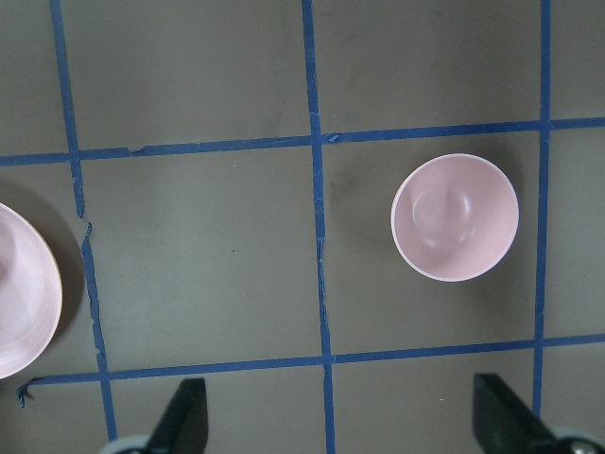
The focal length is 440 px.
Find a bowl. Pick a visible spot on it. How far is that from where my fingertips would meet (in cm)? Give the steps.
Where the fingertips would meet: at (337, 386), depth ≈ 16.0 cm
Bowl: at (455, 212), depth ≈ 45.4 cm
Ahead = object depth - fingertip depth = 45.4 - 16.0 = 29.4 cm
Right of the fingertips ≈ 14.4 cm
Down from the fingertips ≈ -7.4 cm
Distance = sqrt(ahead^2 + right^2 + down^2) = sqrt(29.4^2 + 14.4^2 + (-7.4)^2) = 33.6 cm
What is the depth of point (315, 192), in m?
0.452
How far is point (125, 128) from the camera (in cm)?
43.5
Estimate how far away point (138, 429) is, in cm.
48.7
